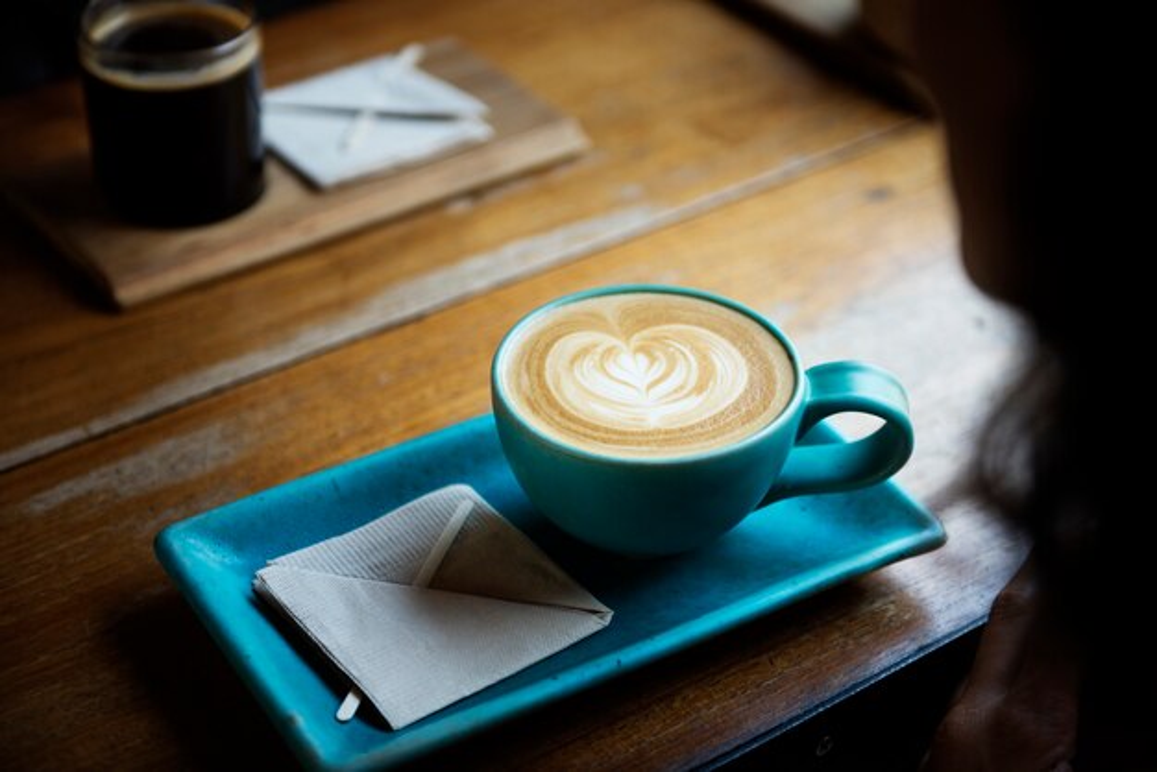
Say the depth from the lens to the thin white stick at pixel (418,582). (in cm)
Approximately 68.3 centimetres

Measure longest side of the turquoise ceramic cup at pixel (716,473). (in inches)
Approximately 4.6 inches

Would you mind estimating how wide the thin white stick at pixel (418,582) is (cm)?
Approximately 0.5 centimetres

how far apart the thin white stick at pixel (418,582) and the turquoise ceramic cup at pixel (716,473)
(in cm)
Approximately 9.8 centimetres

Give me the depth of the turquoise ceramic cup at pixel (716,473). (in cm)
Approximately 65.8 centimetres

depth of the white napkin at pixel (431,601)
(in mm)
Approximately 676 millimetres

